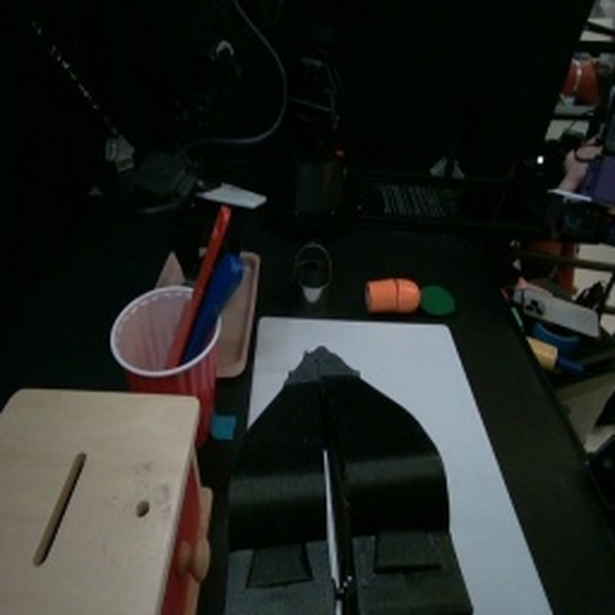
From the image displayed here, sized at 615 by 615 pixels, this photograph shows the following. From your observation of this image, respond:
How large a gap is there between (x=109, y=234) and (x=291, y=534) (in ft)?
2.201

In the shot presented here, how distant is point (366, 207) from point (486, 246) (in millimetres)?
233

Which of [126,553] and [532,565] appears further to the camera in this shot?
[532,565]

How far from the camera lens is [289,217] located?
2.194 feet

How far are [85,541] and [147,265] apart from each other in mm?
424

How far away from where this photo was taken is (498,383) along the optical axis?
46.6 centimetres

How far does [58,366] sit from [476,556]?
1.597 feet

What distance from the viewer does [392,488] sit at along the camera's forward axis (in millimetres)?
74

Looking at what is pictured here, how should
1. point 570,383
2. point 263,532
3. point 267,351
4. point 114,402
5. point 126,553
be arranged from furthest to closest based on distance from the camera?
1. point 570,383
2. point 267,351
3. point 114,402
4. point 126,553
5. point 263,532

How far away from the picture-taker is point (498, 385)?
1.524ft

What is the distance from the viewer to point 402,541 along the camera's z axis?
71 mm

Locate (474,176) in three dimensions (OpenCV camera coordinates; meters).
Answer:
(0.369, -0.228, 0.815)

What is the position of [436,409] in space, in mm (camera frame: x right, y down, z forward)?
(150, 84, 433)

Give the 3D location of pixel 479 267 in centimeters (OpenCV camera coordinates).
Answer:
(28.9, -5.9, 62.3)

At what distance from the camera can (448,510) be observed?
70mm

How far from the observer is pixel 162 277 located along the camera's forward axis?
1.845ft

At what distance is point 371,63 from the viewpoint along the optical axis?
2.462 ft

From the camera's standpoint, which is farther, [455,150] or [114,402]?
[455,150]

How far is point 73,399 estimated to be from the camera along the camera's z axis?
27.7 centimetres

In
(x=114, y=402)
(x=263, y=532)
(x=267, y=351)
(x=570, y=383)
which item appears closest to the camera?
(x=263, y=532)

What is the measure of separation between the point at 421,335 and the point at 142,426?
371 mm

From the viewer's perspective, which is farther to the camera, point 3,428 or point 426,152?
point 426,152

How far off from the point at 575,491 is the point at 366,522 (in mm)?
419
